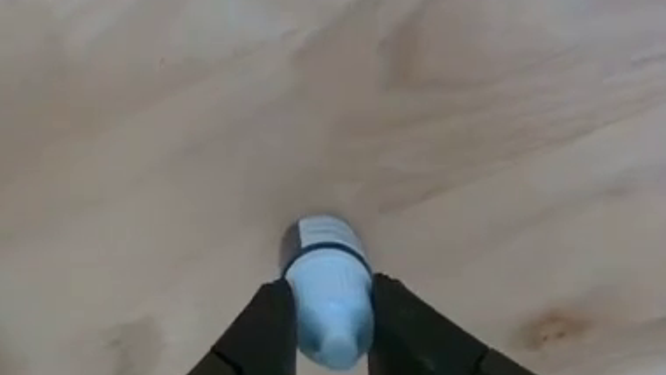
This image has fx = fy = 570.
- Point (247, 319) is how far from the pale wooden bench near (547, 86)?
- 8.1 centimetres.
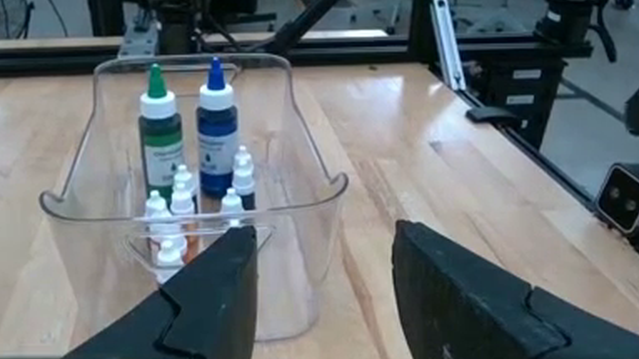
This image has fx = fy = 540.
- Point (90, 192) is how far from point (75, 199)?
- 4.4 centimetres.
